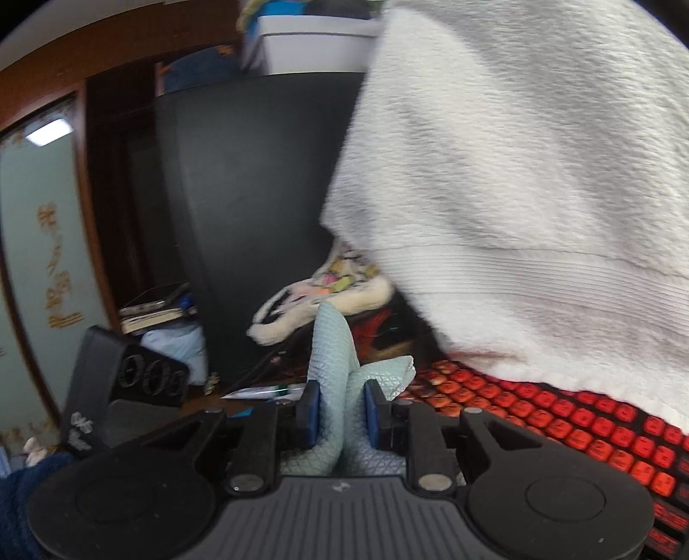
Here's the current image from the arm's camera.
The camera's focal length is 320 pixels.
Need depth of the spot at pixel (x=144, y=125) from the camera. In millimeters, please. Leave out the unit.
=> 1649
Which one is closer up, the spot at pixel (x=476, y=398) or the spot at pixel (x=601, y=452)?
=> spot at pixel (x=601, y=452)
Which one is farther, camera-wise: the spot at pixel (x=304, y=427) or the spot at pixel (x=509, y=326)?
=> spot at pixel (x=509, y=326)
Tell me the distance from the viewpoint to the spot at pixel (x=349, y=163). In millimeters, please. Leave out the unit.
=> 269
Work out how far the spot at pixel (x=144, y=125) is from the spot at pixel (x=304, y=427). In millimeters, please. Leave out the unit.
=> 2480
How far away does the spot at pixel (x=395, y=66) sit from the point where this was shot in millimeters? Leave out the unit.
=> 220
